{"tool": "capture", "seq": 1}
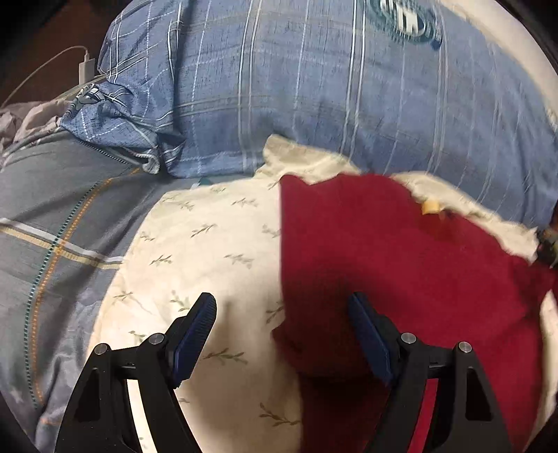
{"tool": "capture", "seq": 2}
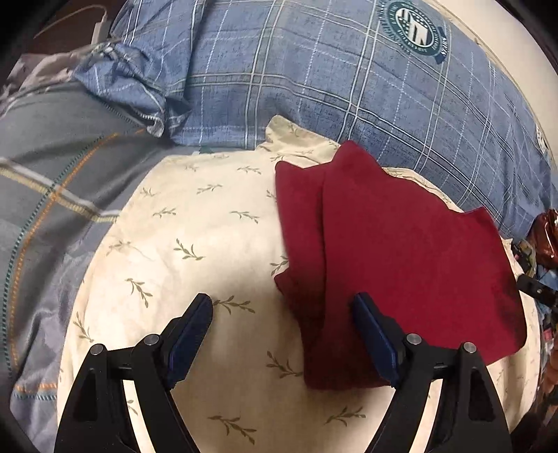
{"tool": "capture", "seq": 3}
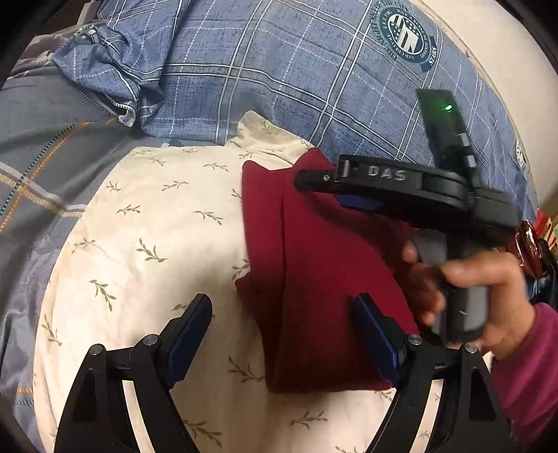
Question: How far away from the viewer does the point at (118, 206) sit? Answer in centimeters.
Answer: 16.4 cm

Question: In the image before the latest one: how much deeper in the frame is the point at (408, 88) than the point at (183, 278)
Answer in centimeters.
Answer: 12.3 cm

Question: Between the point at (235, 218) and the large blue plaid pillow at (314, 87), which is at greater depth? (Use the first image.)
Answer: the large blue plaid pillow at (314, 87)

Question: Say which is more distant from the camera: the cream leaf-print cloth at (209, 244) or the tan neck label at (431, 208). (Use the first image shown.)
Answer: the tan neck label

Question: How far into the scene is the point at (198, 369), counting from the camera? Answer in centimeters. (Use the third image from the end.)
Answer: 12.1 cm

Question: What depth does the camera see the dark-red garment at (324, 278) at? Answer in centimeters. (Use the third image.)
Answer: 13.7 cm

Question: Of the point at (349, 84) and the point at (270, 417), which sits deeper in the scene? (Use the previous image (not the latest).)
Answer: the point at (349, 84)

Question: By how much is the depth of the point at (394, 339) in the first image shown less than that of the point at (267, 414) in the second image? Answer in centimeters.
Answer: 2.5 cm

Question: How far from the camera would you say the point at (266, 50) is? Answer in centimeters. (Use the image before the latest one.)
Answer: 24.4 cm

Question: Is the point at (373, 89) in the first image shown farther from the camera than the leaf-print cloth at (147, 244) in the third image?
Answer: yes

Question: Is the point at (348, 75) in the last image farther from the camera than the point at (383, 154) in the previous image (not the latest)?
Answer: no

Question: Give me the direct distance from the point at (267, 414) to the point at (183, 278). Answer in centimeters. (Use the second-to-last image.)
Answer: 11.0 cm

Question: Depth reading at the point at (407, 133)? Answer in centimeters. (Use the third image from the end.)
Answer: 27.6 cm

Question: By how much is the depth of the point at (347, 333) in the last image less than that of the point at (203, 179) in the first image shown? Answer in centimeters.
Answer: 21.6 cm

